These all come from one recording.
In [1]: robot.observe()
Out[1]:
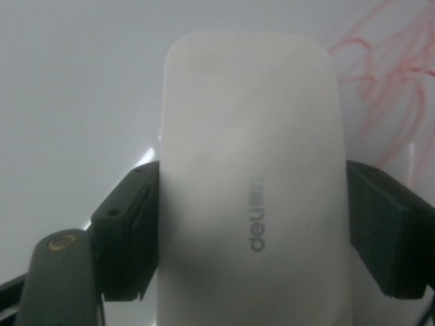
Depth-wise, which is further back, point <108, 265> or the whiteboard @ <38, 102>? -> I think the whiteboard @ <38, 102>.
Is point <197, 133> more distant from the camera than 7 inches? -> no
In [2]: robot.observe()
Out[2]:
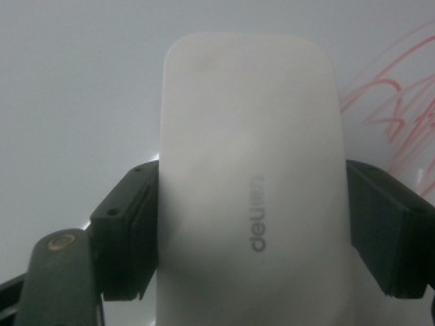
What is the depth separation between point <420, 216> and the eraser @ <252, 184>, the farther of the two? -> Approximately 1.0 inches.
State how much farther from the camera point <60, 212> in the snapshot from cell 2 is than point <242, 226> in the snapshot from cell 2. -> 1.2 inches.
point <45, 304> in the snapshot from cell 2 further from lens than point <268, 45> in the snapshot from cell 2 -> no
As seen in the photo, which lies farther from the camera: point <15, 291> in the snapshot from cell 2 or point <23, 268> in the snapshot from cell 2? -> Point <23, 268> in the snapshot from cell 2 is further away.
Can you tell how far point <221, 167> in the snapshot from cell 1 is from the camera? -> 3.6 inches, roughly.
